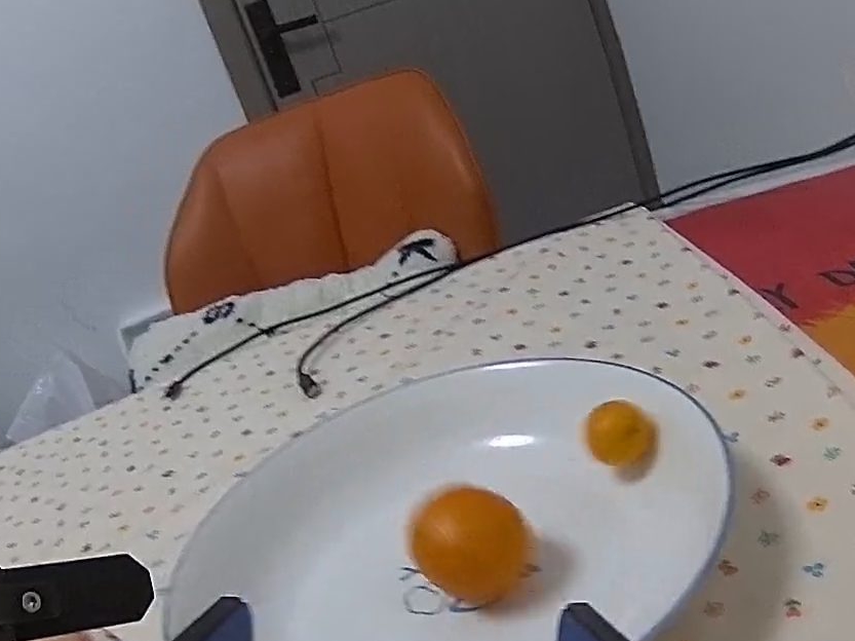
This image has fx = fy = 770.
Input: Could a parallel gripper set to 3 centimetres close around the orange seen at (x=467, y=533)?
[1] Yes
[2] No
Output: 2
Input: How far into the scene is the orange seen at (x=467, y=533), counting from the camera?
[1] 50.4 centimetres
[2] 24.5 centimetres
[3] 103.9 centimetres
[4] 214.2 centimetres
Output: 2
